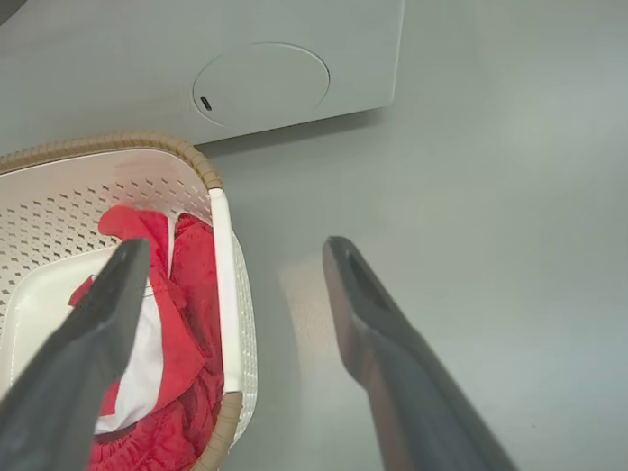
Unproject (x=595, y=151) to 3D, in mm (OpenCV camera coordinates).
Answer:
(236, -71, 411)

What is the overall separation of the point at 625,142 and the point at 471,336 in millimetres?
215

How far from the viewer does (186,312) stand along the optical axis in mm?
273

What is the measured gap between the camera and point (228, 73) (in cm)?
34.6

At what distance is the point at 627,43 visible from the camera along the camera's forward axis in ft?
1.466

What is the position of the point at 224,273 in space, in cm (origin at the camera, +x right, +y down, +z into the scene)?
(-4.7, 2.0, 22.7)

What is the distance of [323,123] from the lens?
459 mm

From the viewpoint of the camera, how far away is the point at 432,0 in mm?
498

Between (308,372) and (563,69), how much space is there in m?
0.364

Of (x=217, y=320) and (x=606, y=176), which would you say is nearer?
(x=217, y=320)

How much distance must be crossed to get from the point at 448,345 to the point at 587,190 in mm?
176

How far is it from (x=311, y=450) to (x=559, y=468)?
172 millimetres

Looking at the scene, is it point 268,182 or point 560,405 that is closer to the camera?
point 560,405

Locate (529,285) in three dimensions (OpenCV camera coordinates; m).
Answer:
(0.167, 0.040, 0.376)

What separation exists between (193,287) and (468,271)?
22.7 centimetres

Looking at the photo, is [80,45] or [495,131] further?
[495,131]

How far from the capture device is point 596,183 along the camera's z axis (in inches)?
15.77

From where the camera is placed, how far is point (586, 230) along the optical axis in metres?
0.387

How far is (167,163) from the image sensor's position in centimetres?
29.7

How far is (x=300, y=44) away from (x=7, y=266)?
0.330m

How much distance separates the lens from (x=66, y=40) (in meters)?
0.285
